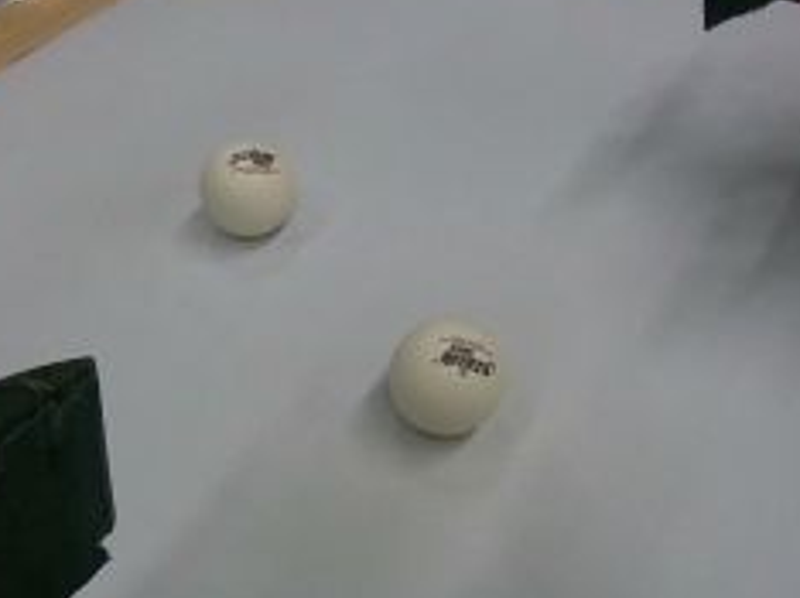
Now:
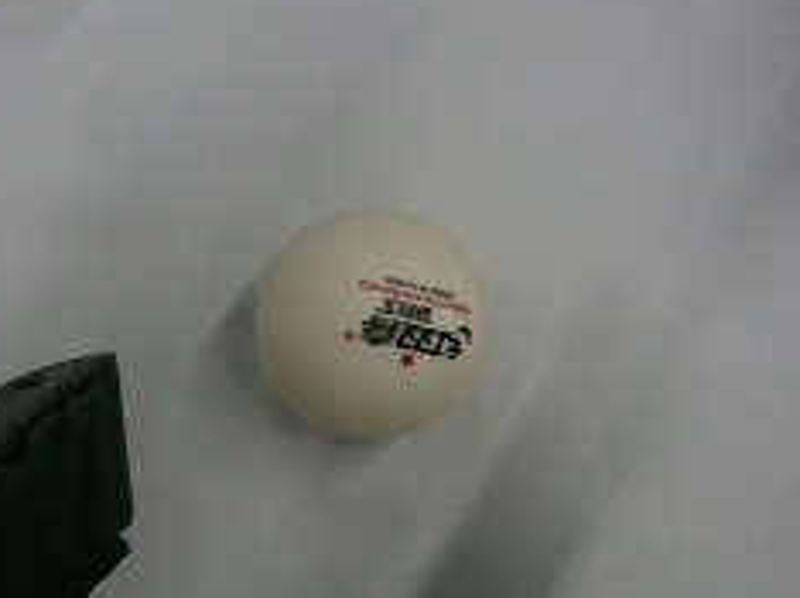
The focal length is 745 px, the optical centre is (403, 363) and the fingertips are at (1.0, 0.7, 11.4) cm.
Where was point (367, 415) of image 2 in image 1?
[445, 405]
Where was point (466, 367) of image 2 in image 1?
[495, 383]
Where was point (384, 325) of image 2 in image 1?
[451, 356]
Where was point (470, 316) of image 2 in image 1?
[493, 358]
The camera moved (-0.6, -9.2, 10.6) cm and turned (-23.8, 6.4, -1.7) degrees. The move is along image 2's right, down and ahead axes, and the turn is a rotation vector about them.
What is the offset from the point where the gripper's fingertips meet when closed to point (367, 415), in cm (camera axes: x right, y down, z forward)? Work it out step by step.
In image 1: (445, 405)
Lens distortion: small
Corrected for the turn = (445, 405) rotated by (23.8, -6.4, 1.7) degrees = (364, 83)
Disparity in y = 83 - 415 = -332 px
Pixels from centre = 83 - 363 = -280 px
Depth = (focal length * move down - pixels from centre * move ahead) / disparity = (745 * (-9.2) - (-280) * 10.6) / (-332) = (-6854 - (-2968)) / (-332) = -3886 / (-332) = 11.7 cm
Right of the camera = (x - centre x) * depth / focal length = (367 - 403) * 11.7 / 745 = -0.6 cm
Down from the camera = (y - centre y) * depth / focal length = (415 - 363) * 11.7 / 745 = 0.8 cm
Offset = (right, down, depth) - fingertips = (-0.6, 0.8, 11.7) - (1.0, 0.7, 11.4) = (-1.6, 0.1, 0.3) cm
Between the fingers? yes
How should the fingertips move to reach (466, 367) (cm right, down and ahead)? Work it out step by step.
In image 1: (495, 383)
Lens distortion: small
Corrected for the turn = (495, 383) rotated by (23.8, -6.4, 1.7) degrees = (418, 61)
Disparity in y = 61 - 367 = -306 px
Pixels from centre = 61 - 363 = -302 px
Depth = (focal length * move down - pixels from centre * move ahead) / disparity = (745 * (-9.2) - (-302) * 10.6) / (-306) = (-6854 - (-3201.2)) / (-306) = -3652.8 / (-306) = 11.9 cm
Right of the camera = (x - centre x) * depth / focal length = (466 - 403) * 11.9 / 745 = 1.0 cm
Down from the camera = (y - centre y) * depth / focal length = (367 - 363) * 11.9 / 745 = 0.1 cm
Offset = (right, down, depth) - fingertips = (1.0, 0.1, 11.9) - (1.0, 0.7, 11.4) = (0.0, -0.6, 0.5) cm
Between the fingers? maybe
